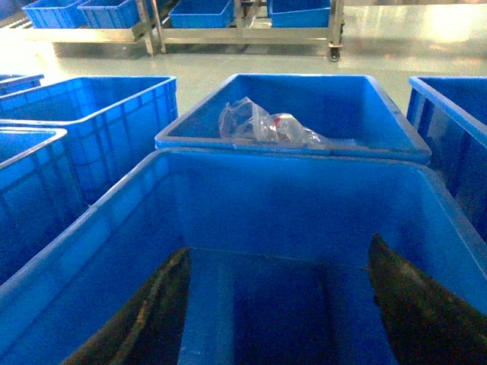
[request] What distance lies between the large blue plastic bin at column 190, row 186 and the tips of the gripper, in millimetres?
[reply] 315 mm
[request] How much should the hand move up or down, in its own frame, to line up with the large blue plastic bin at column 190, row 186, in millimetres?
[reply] down: 131 mm
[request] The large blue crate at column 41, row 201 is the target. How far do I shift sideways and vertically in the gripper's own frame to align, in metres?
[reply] left: 0.289 m / down: 0.156 m
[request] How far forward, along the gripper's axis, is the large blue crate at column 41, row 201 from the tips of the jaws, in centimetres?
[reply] 27.9 cm
